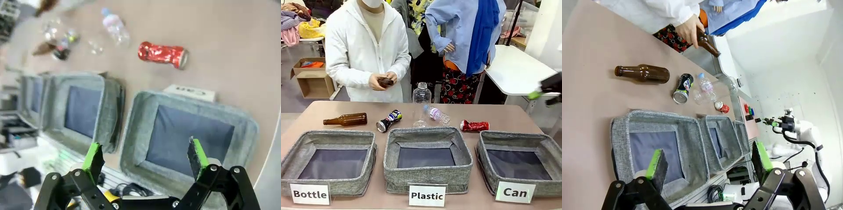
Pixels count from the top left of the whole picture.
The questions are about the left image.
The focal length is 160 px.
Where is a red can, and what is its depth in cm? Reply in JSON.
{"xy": [162, 53], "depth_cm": 37.0}
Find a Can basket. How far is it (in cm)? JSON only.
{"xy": [132, 136], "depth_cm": 41.2}
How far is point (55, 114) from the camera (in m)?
0.553
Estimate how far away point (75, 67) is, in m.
0.562
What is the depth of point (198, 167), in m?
0.106
